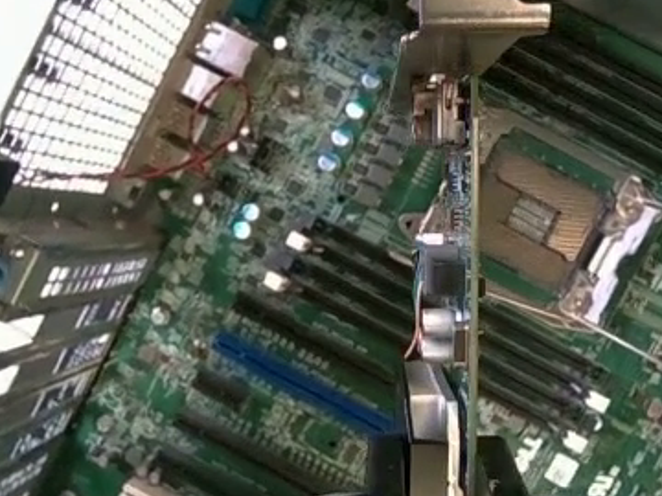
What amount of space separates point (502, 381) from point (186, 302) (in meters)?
0.150

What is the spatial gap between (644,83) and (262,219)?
0.592 feet

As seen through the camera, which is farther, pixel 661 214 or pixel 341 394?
pixel 341 394

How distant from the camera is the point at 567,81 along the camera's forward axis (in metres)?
0.314

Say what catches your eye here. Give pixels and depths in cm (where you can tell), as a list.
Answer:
- motherboard (291, 307): 33.4 cm
- gpu (449, 326)
- processor socket (548, 225): 31.7 cm

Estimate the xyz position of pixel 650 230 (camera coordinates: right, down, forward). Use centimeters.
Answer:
(13.7, -0.8, 30.1)

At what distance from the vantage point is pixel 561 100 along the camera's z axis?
1.036 ft

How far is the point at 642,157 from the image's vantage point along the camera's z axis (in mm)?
309

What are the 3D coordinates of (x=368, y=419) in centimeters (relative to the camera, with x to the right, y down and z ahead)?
(1.7, 7.8, 32.5)

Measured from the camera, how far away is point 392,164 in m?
0.321

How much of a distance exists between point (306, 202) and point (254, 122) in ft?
0.143

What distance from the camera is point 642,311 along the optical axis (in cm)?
31.2

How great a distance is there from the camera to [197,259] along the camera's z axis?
0.341 metres

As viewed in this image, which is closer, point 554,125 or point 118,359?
point 554,125

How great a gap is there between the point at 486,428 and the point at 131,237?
17.7 centimetres

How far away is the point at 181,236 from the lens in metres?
0.342

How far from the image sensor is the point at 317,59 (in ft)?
1.084

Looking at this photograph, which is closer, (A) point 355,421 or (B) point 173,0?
(B) point 173,0
